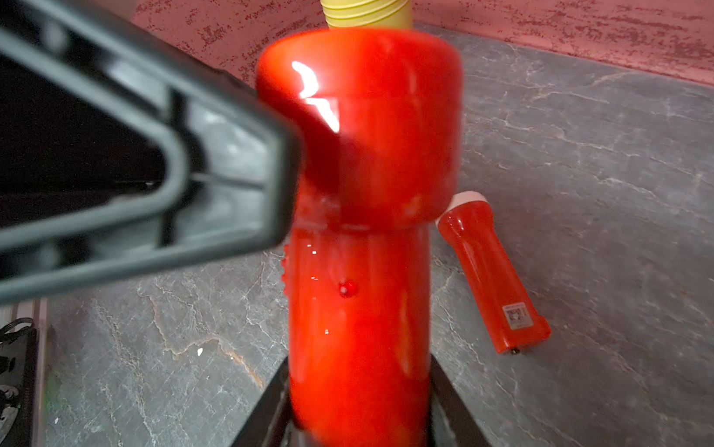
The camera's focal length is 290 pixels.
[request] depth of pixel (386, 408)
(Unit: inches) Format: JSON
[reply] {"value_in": 2.6}
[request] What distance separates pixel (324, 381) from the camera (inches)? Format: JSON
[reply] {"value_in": 2.6}
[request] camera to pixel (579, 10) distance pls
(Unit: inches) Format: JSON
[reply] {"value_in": 14.8}
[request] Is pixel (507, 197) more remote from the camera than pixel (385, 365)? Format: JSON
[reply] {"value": true}
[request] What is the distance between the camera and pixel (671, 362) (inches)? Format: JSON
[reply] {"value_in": 7.8}
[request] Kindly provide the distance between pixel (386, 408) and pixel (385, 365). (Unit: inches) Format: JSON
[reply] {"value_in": 0.4}
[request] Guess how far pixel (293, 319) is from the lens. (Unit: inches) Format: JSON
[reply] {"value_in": 2.7}
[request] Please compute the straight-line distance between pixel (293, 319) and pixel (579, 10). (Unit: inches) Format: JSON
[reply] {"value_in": 20.3}
